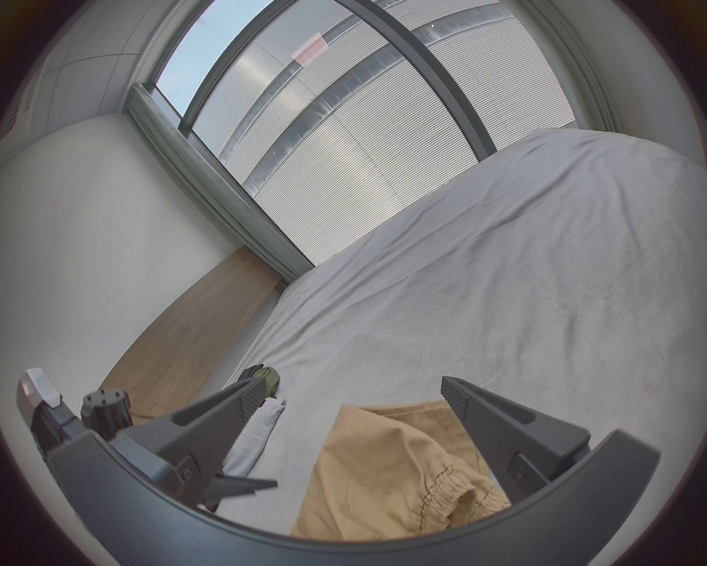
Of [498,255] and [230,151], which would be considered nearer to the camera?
[498,255]

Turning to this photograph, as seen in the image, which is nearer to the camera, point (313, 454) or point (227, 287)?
point (313, 454)

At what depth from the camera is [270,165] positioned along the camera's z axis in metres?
1.099

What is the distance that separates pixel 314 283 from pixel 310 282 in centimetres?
7.7

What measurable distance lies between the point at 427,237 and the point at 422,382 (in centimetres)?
44.8

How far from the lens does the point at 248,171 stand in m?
1.141

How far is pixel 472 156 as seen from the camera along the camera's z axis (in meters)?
0.884

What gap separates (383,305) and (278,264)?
1116 millimetres

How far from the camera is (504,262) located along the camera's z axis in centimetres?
29.0

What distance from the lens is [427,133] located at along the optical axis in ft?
2.849

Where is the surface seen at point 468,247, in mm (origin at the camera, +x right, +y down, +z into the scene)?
(264, -81, 391)

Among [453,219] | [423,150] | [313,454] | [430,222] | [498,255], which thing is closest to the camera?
[313,454]

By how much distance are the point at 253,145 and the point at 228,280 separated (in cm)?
92.6

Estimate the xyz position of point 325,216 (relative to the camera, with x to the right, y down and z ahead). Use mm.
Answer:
(-183, -449, 1244)

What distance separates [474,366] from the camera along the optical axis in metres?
0.212

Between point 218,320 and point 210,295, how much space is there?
16.1 cm

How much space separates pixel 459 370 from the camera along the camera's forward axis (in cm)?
22.3

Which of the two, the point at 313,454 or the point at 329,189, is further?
the point at 329,189

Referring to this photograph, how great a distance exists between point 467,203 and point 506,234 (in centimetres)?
27.7

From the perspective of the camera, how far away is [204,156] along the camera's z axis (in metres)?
1.026

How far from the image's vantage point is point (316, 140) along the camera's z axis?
97.8 cm

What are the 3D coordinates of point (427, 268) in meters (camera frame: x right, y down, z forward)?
(0.181, -0.036, 0.445)

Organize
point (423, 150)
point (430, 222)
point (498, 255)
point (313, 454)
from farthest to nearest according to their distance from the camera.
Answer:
point (423, 150), point (430, 222), point (498, 255), point (313, 454)
